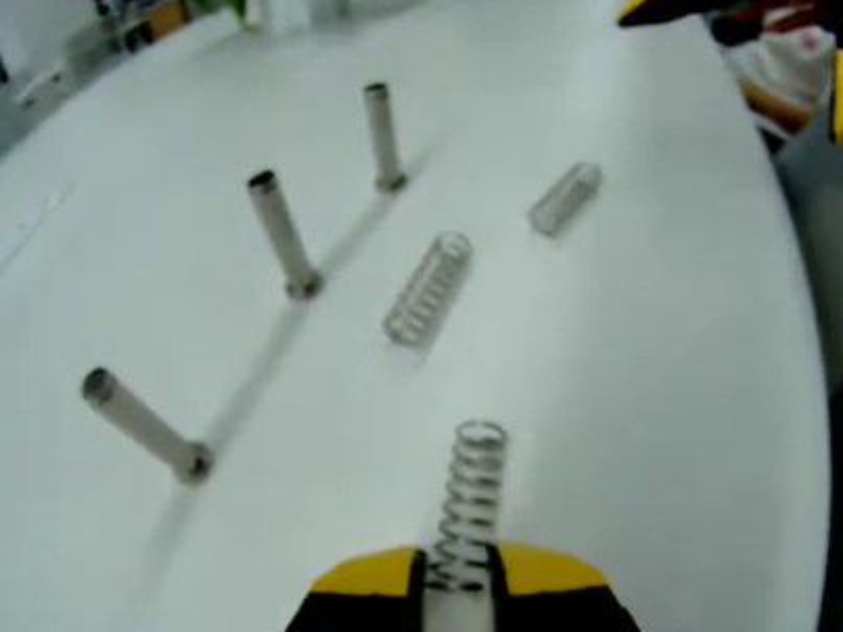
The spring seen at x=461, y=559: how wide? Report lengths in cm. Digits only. 1.6
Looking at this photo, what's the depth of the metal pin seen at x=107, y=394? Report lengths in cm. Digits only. 9.2
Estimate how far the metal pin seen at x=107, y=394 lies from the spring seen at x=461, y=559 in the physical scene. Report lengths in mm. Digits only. 109
